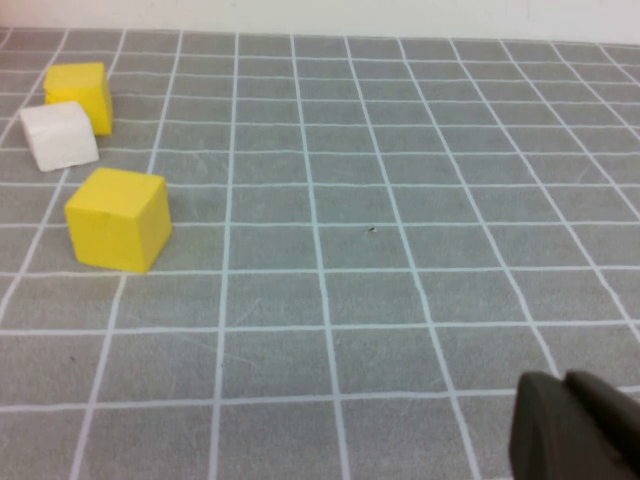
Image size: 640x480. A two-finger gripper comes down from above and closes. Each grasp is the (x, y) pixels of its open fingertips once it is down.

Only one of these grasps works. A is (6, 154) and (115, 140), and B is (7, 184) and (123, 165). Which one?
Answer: A

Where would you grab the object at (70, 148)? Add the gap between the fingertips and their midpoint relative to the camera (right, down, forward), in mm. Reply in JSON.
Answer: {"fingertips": [[16, 149], [105, 139]], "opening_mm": 51, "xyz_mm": [-156, -67, 374]}

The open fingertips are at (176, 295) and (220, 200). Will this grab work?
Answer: No

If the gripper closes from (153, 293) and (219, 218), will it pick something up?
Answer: No

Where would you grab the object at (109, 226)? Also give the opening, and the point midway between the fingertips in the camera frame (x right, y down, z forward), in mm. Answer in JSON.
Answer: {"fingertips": [[123, 286], [182, 201]], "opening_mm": 70, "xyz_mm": [-82, -7, 306]}

